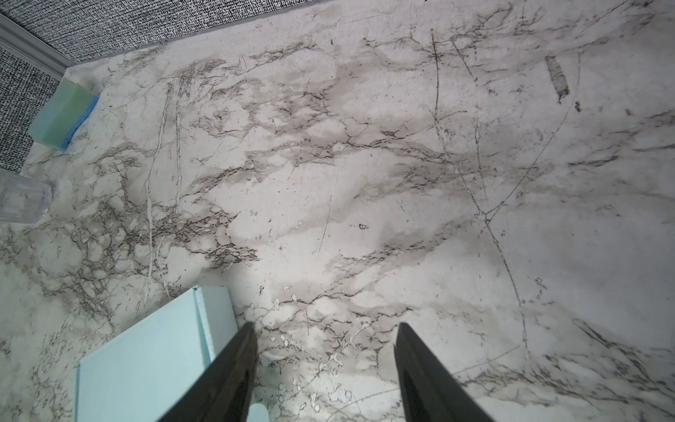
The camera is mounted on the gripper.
> How much depth separates point (557,376) from point (147,244)?
[A] 0.142 m
[B] 0.065 m
A
> Is point (282,387) nearer to the point the photo was taken from than point (564,346)?
[A] No
[B] Yes
A
> In this picture, how far from the camera is point (376,382)?
[A] 0.184 m
[B] 0.093 m
[C] 0.131 m
[D] 0.066 m
A
